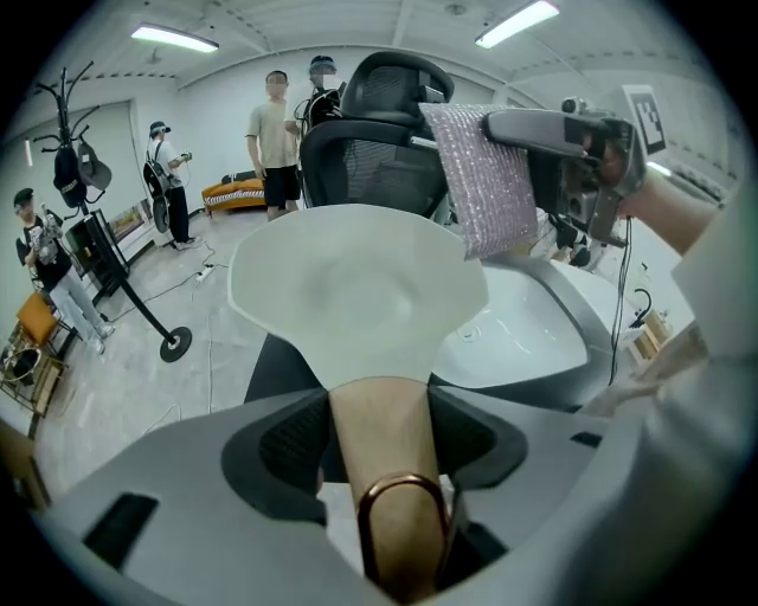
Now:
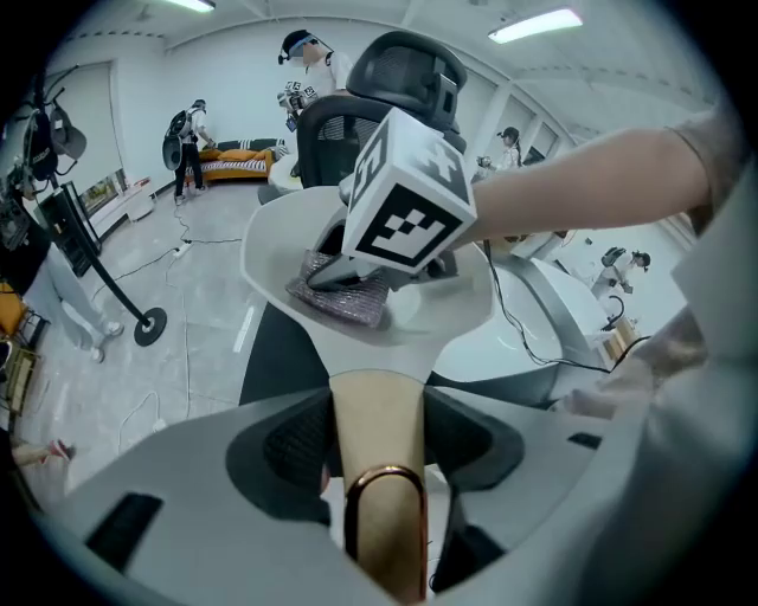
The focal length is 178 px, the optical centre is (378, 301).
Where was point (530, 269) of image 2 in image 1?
[548, 270]
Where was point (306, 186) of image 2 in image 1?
[309, 207]
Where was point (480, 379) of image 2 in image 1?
[494, 386]
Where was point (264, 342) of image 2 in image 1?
[271, 349]
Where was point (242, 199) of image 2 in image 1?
[262, 225]
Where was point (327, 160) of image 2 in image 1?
[329, 181]
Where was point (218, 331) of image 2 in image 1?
[241, 349]
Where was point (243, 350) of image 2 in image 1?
hidden
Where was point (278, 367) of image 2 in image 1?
[282, 372]
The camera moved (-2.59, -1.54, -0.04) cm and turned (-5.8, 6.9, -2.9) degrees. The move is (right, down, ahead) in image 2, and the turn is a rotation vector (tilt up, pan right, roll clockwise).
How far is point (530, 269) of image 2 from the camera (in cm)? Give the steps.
In image 1: (548, 270)
Lens distortion: too large to triangulate
Depth by eye ≈ 53.5 cm
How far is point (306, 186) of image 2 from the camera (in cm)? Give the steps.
In image 1: (309, 207)
Lens distortion: too large to triangulate
Depth by eye ≈ 36.5 cm
